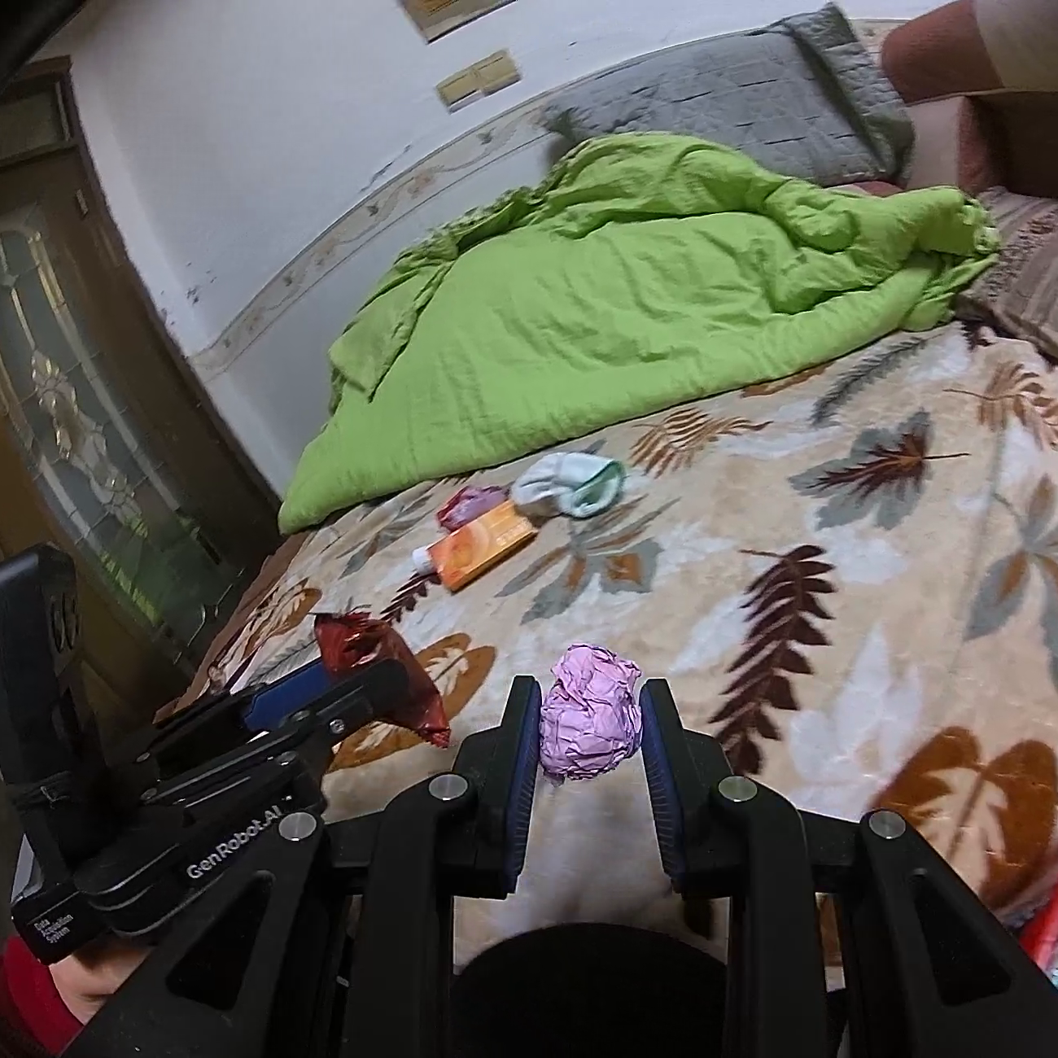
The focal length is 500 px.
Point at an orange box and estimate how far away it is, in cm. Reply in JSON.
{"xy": [461, 556], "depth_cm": 46.7}
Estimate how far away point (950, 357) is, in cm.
39.9
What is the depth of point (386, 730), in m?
0.34
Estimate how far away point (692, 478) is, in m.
0.43
